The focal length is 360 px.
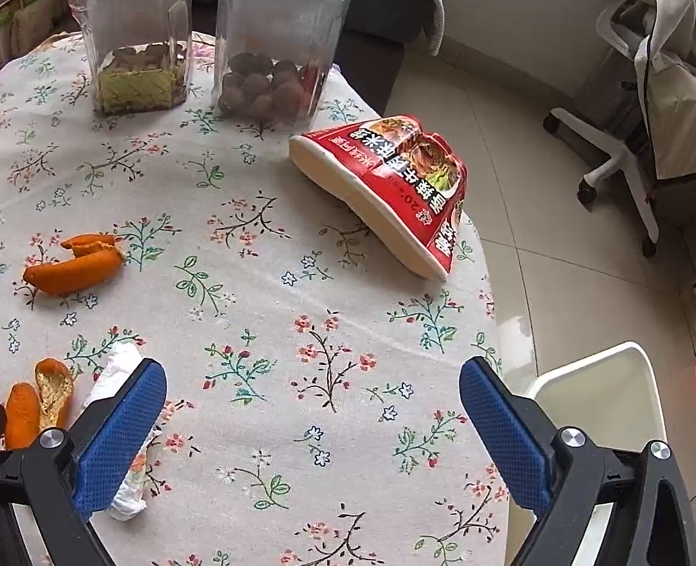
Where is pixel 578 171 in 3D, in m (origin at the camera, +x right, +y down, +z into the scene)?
(0.743, -0.335, 0.944)

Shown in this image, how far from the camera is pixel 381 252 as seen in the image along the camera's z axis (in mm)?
251

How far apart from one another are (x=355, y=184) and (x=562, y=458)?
0.19m

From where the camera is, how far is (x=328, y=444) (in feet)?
0.61

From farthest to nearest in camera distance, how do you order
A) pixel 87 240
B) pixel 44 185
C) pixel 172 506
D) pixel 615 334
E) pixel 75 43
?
pixel 615 334
pixel 75 43
pixel 44 185
pixel 87 240
pixel 172 506

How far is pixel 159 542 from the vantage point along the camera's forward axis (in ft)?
0.44

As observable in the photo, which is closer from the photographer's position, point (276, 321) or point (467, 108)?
point (276, 321)

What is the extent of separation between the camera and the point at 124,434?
3.01 inches

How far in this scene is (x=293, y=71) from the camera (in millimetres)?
243

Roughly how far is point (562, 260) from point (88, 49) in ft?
2.90

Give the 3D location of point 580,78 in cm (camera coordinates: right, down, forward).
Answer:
(90.0, -74.0, 99.3)

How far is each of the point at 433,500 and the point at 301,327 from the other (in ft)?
0.44

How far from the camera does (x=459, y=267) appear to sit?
0.27 meters

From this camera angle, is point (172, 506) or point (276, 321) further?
point (276, 321)

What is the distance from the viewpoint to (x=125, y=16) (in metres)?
0.17

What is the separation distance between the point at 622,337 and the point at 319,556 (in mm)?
848

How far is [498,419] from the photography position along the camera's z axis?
8.8cm

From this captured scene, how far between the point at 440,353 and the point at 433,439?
0.185 feet

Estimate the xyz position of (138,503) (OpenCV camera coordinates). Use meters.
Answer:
(-0.098, 0.110, 0.131)

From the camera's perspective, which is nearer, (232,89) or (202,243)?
(202,243)

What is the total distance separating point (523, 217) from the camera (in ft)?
2.43

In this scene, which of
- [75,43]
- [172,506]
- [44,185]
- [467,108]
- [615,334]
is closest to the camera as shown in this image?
[172,506]

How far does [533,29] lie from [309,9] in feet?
3.77
